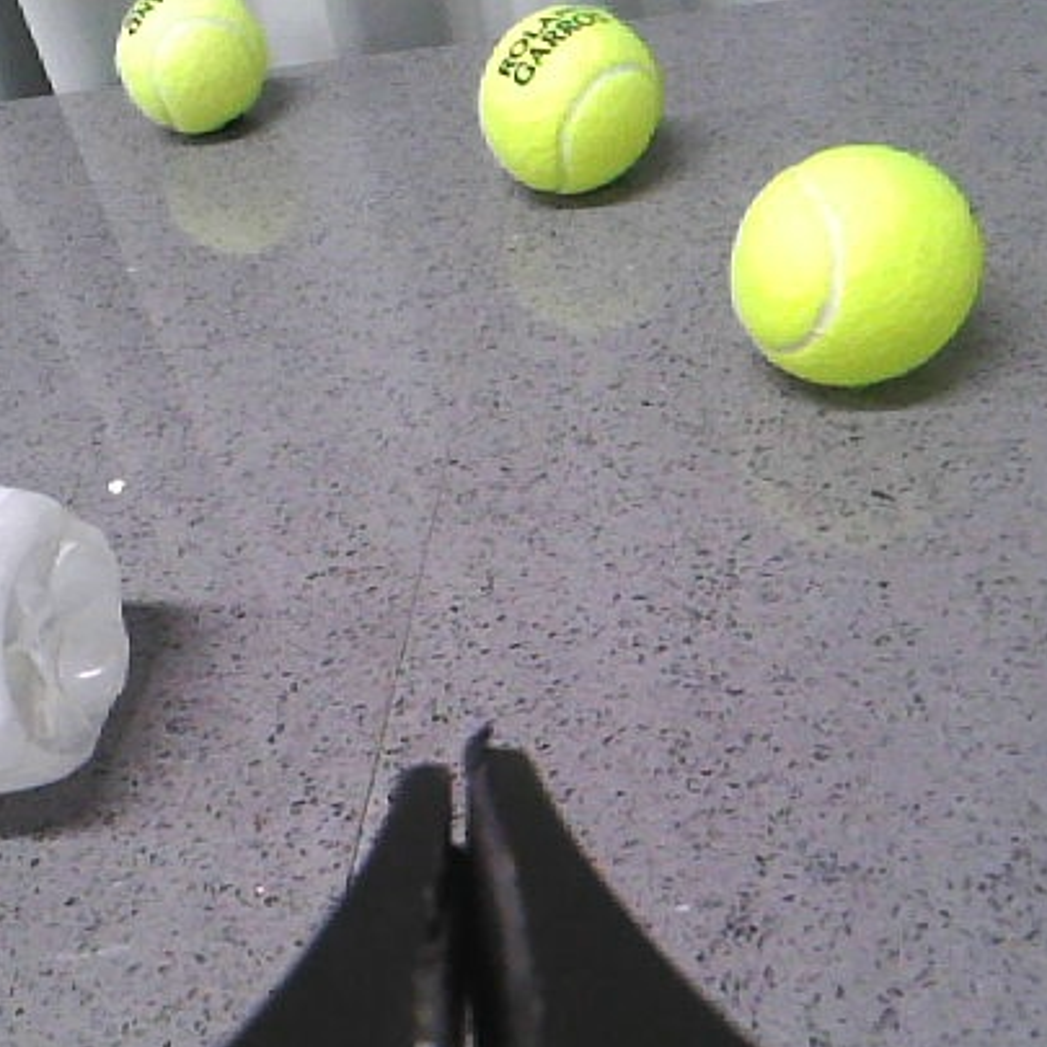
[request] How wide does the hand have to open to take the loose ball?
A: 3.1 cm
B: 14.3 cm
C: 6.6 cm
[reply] C
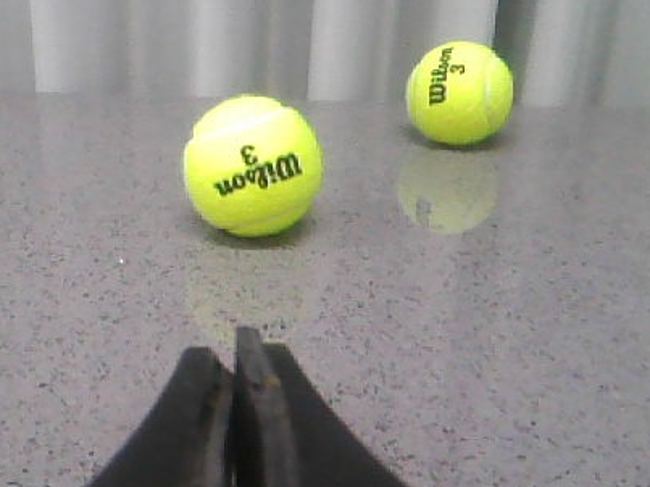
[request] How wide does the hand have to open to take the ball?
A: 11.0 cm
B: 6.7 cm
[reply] B
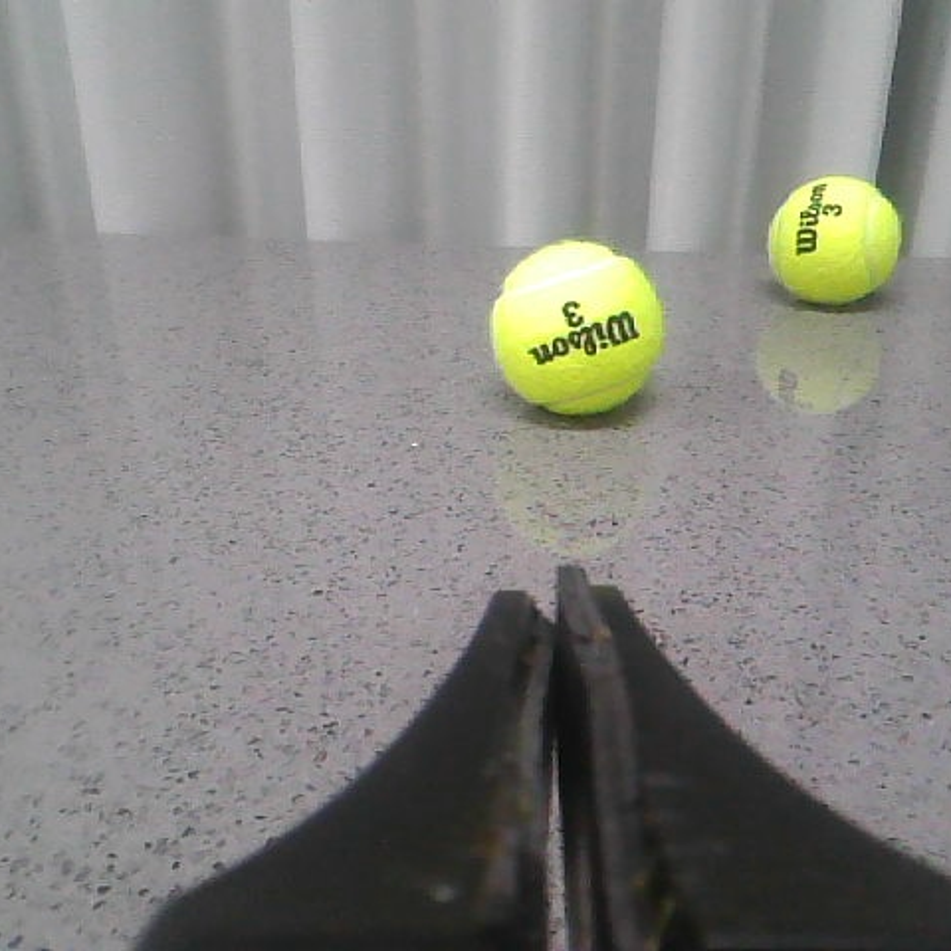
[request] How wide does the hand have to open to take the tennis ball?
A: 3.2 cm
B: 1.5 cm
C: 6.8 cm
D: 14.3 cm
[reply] C
